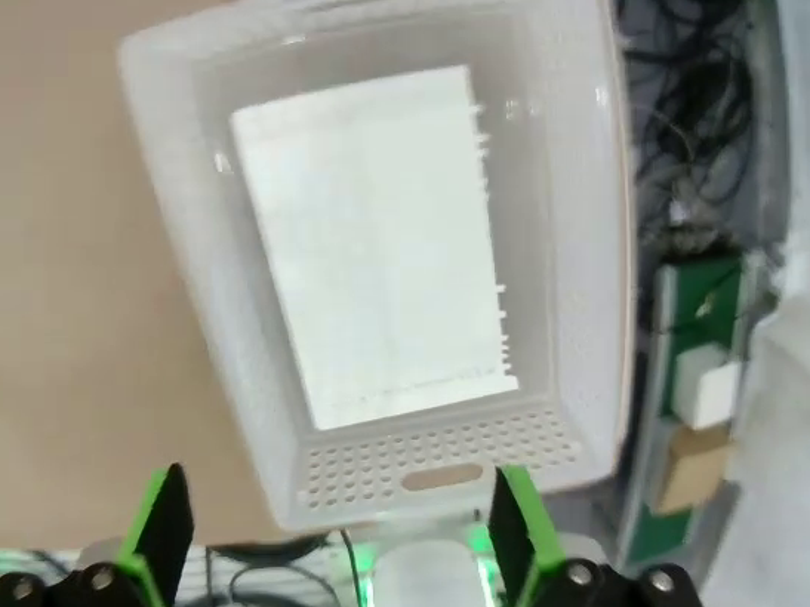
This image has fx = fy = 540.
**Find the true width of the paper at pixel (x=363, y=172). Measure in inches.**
5 in.

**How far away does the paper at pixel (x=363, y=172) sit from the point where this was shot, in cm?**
30 cm.

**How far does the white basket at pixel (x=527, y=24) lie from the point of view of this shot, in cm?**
25 cm.

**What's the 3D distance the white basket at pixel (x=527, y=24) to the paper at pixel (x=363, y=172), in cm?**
13 cm.

